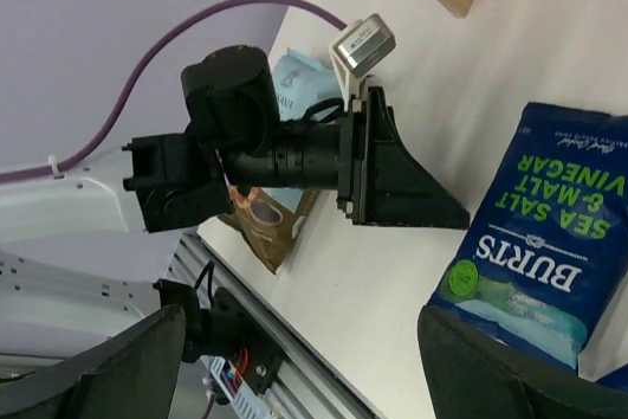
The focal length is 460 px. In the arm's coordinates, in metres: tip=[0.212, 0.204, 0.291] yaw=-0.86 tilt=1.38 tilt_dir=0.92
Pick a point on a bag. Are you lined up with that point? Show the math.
Bag: at (582, 186)
Going straight down, the gripper lands at: (602, 385)
Offset right in the picture: about 0.031 m, ignoring height (the point only appears left of the landing spot because of the viewpoint)
Offset up in the picture: about 0.132 m
Picture right, in the arm's axes = (cos(yaw), sin(yaw)) = (cos(-0.86), sin(-0.86)) = (0.652, -0.758)
Picture up, in the arm's axes = (-sin(yaw), cos(yaw)) = (0.758, 0.652)
Move = offset right * picture right + offset up * picture up = 0.031 * (0.652, -0.758) + 0.132 * (0.758, 0.652) = (0.120, 0.063) m
New position = tip + move = (0.212, 0.204) + (0.120, 0.063) = (0.332, 0.267) m
Distance to move = sqrt(0.120^2 + 0.063^2) = 0.136 m
Lined up (within 0.02 m)? 0.136 >= 0.02, so no
